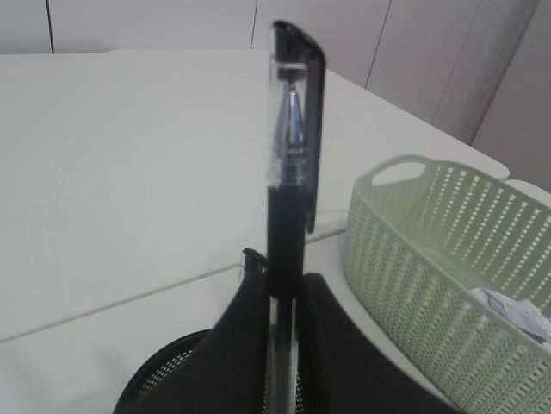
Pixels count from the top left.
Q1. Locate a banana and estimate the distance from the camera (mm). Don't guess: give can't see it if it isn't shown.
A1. can't see it

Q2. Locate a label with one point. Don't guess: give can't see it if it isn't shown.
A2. can't see it

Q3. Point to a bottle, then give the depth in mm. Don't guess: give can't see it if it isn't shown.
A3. can't see it

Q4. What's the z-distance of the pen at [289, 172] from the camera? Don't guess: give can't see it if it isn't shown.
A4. roughly 100 mm

